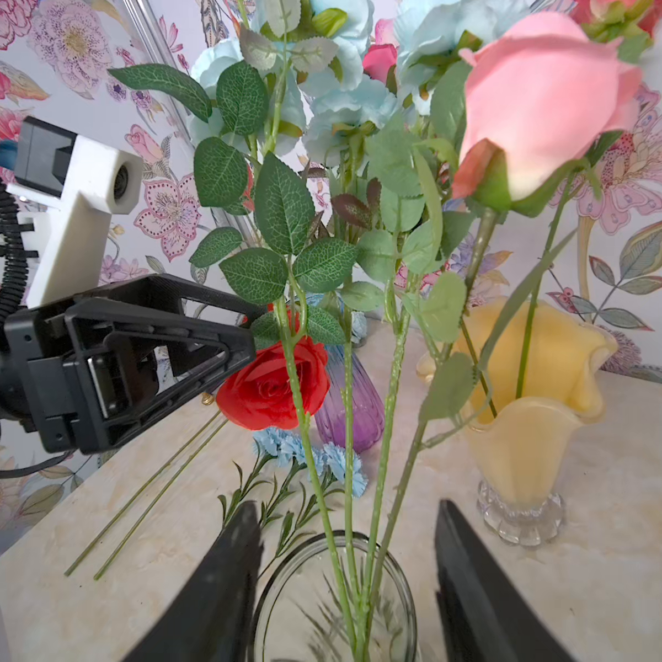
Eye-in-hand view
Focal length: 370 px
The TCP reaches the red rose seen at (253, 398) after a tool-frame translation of 63 millimetres to the left, 67 millimetres down and 135 millimetres forward.
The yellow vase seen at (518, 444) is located 246 millimetres from the end effector's fingertips.
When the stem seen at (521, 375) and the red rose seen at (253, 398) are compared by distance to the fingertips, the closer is the red rose.
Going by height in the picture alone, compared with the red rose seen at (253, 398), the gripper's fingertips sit lower.
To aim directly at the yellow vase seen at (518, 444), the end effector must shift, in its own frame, down.
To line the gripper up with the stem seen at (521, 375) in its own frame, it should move 170 millimetres to the right and 122 millimetres down.
